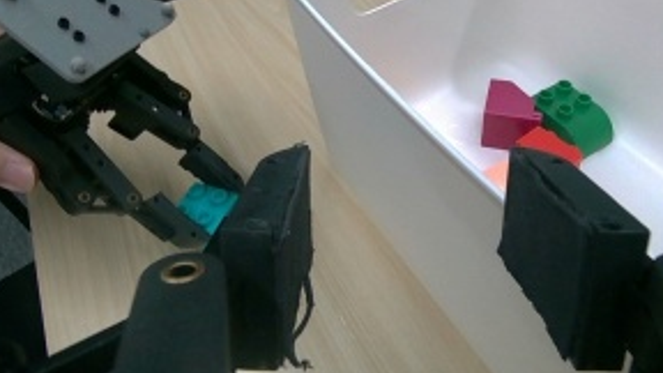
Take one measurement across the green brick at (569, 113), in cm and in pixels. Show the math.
True span ≈ 5.2 cm
Edge pixels: (541, 91), (608, 143)
Apparent span = √((608 - 541)² + (143 - 91)²) = 85 px
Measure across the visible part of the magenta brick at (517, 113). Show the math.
True span ≈ 3.3 cm
Edge pixels: (484, 113), (539, 113)
Apparent span = 539 - 484 = 55 px
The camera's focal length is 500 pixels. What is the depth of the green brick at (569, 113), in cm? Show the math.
Distance from the camera = focal length · true span / apparent span = 500 · 5.2 / 85 = 30.6 cm
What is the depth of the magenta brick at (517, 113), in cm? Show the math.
Distance from the camera = focal length · true span / apparent span = 500 · 3.3 / 55 = 30.0 cm
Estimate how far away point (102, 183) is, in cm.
24.5
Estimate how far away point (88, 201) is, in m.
0.244
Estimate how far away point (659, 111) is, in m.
0.289
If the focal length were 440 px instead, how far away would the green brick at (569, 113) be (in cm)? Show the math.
Distance from the camera = focal length · true span / apparent span = 440 · 5.2 / 85 = 26.9 cm
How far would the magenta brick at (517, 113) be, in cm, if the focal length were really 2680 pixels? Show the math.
Distance from the camera = focal length · true span / apparent span = 2680 · 3.3 / 55 = 160.8 cm
